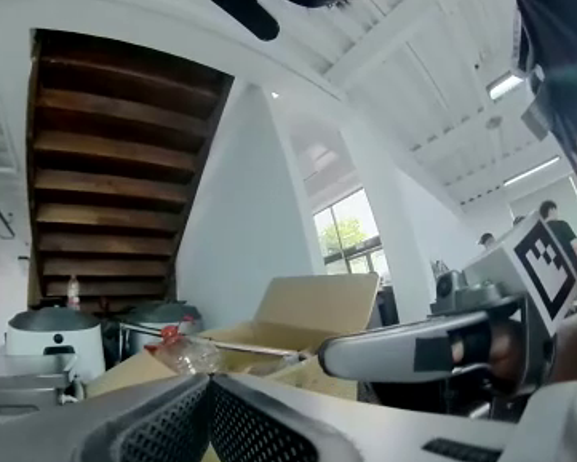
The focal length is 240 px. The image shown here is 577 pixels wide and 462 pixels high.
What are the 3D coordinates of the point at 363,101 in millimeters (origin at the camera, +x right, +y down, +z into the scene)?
(745, -1193, 2228)

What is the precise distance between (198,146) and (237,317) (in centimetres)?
129.6

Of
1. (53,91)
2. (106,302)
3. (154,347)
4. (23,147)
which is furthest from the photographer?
(106,302)

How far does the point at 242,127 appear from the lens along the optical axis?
1625 mm

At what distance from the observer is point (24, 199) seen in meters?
1.75

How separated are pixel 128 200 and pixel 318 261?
1522 mm

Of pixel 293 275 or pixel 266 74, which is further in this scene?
pixel 266 74

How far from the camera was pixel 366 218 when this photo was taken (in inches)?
151.55

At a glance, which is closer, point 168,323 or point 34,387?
point 34,387

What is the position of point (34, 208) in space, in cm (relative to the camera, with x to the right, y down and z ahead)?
(-168.7, -21.1, 105.3)

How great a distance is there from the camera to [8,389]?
207 mm

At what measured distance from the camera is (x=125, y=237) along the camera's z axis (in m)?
1.76

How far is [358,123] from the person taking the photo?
6.554ft

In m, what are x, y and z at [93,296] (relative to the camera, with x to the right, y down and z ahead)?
(-1.781, 0.605, 1.693)

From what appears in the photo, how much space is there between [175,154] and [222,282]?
1035 mm

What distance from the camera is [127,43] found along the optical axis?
43.73 inches

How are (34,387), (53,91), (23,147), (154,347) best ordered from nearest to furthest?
(34,387) → (154,347) → (53,91) → (23,147)

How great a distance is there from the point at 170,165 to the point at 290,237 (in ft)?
3.44

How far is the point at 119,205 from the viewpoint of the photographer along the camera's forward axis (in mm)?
1595

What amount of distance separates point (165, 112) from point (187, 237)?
45.27 inches

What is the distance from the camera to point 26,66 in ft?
2.23

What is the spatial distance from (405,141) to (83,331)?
3.65 m

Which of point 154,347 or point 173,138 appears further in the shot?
point 173,138
